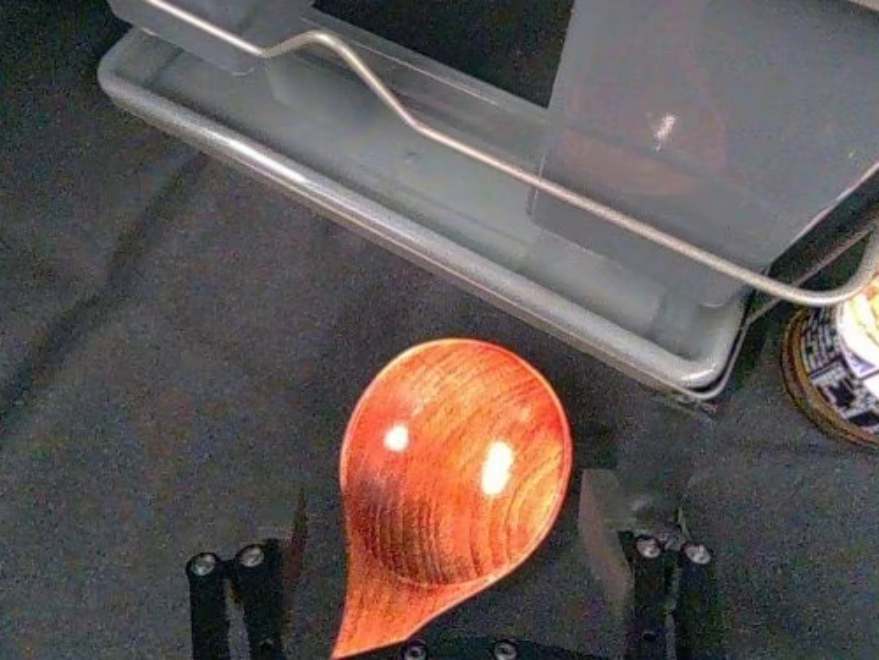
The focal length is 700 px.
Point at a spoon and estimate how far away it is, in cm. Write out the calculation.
Position in the image: (457, 451)
Opposite edges: (449, 607), (460, 340)
Size in the image = sqrt((460 - 449)^2 + (607 - 340)^2) = 267 px
Real size: about 6.8 cm
Depth = focal length * real size / size in the image = 700 * 6.8 / 267 = 17.8 cm
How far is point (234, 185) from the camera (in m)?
0.248
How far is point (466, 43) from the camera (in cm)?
27.4
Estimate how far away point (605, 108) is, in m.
0.140
